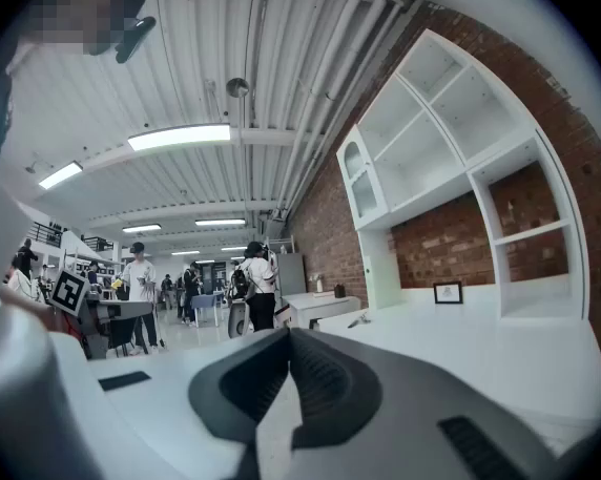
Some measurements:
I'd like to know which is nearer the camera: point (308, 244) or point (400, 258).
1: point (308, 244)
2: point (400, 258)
2
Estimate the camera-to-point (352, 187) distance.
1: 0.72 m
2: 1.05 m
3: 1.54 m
2
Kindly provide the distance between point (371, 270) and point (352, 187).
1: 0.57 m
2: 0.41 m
1
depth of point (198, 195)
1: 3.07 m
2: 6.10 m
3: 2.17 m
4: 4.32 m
1
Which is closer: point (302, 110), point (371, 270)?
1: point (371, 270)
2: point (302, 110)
1
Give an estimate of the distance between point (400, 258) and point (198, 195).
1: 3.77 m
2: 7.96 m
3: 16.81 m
1
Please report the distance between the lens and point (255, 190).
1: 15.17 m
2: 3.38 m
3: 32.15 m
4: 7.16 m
2
